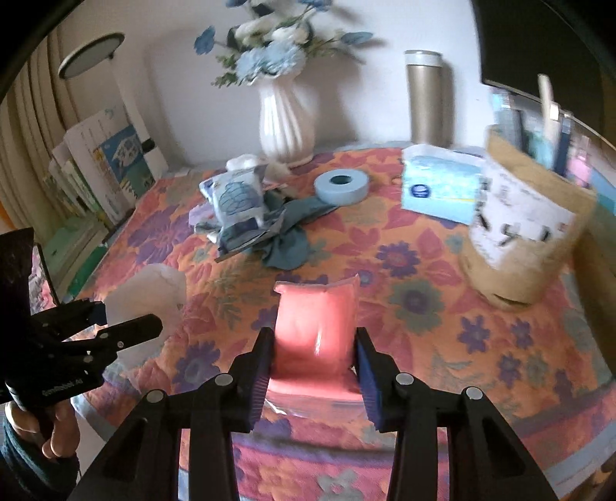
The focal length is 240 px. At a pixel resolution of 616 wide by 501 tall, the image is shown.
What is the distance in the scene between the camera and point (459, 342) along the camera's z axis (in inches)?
5.56

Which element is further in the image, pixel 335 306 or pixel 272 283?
pixel 272 283

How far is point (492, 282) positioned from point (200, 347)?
243 millimetres

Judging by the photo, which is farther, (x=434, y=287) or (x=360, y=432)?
(x=434, y=287)

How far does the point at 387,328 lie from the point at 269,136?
333 mm

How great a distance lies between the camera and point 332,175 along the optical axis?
0.292 metres

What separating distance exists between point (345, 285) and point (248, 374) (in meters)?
0.067

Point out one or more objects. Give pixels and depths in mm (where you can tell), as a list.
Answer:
- paper bag [516, 239]
- pink pouch [316, 331]: 110 mm

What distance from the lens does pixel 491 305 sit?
0.152 m

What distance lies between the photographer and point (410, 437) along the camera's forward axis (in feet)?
0.164

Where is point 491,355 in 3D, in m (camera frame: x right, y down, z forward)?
(0.130, 0.059, 0.127)

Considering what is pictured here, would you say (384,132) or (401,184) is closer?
(401,184)

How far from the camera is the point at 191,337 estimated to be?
0.189m

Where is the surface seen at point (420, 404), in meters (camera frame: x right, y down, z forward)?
(0.036, 0.043, 0.063)

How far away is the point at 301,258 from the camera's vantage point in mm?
227

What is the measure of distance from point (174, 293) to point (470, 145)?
0.575 metres

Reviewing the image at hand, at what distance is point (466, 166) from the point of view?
0.190m

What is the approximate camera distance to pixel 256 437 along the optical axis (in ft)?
0.415
